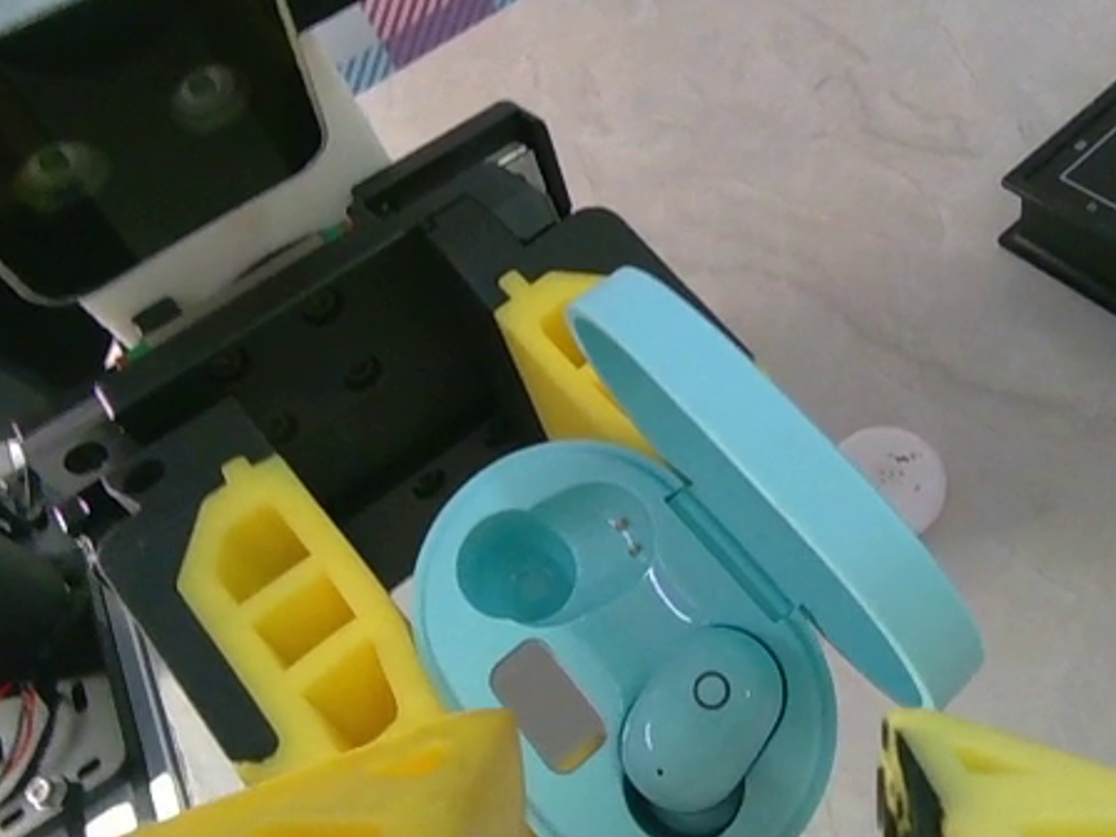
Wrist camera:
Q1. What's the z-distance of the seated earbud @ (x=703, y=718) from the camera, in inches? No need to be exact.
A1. ~4 inches.

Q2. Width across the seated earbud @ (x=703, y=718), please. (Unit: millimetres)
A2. ~15 millimetres.

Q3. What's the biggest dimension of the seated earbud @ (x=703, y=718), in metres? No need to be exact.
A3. ~0.02 metres.

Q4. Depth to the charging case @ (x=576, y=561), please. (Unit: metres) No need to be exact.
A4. ~0.13 metres.

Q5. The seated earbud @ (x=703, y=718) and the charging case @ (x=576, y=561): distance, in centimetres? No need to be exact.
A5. ~3 centimetres.

